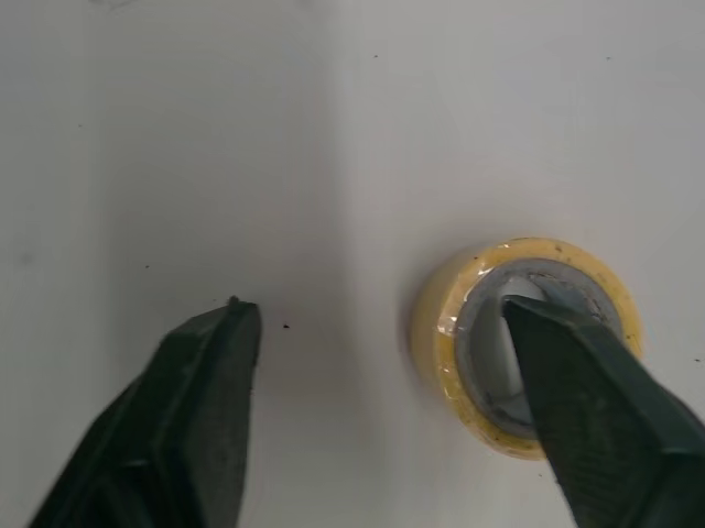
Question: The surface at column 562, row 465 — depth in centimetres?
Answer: 7.8 centimeters.

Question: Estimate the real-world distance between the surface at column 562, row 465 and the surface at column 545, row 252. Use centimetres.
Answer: 4.3 centimeters.

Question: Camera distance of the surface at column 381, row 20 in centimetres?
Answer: 10.2 centimeters.

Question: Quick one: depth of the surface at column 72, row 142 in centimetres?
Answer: 9.1 centimeters.

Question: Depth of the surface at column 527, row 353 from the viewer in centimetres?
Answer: 9.1 centimeters.

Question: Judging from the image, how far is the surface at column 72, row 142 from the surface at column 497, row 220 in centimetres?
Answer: 9.7 centimeters.

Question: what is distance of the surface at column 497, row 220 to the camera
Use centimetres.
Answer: 10.5 centimeters.

